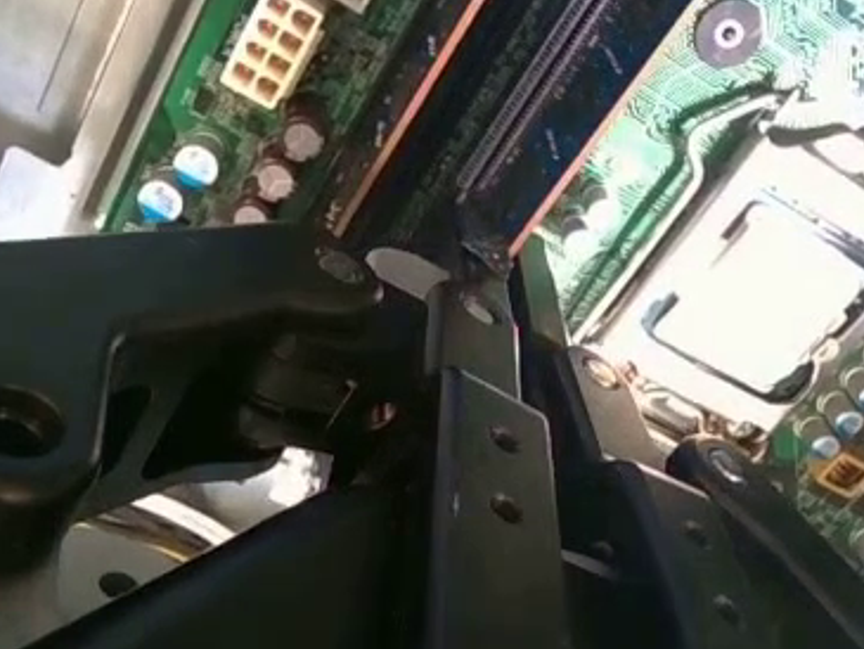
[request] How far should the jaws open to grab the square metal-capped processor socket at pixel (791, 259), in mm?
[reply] I'd estimate 55 mm.
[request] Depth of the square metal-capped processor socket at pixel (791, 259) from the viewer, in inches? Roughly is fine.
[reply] That's 7 in.
